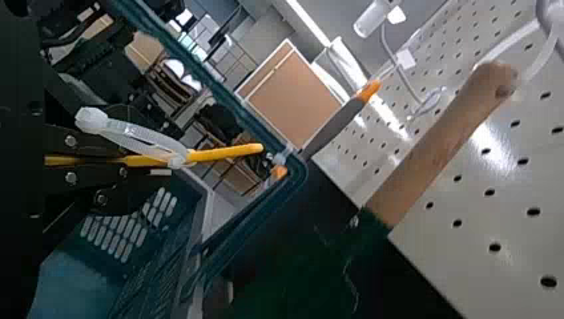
Which sits in front relative to the camera, point (286,63) or point (204,118)? Answer in a sentence.
Point (204,118) is the nearer one.

What's the z-distance of point (286,104) from the camera? Tell me briefly.
Looks like 3.89 m.

Tell which is farther away: point (506,294) or point (377,137). Answer in a sentence.
My answer is point (377,137).

depth check: point (182,101) vs point (487,41), which is farther
Answer in a sentence.
My answer is point (182,101).

Between point (204,118) and point (182,101), what's the distance? Answer in a sentence.
My estimate is 0.29 m.

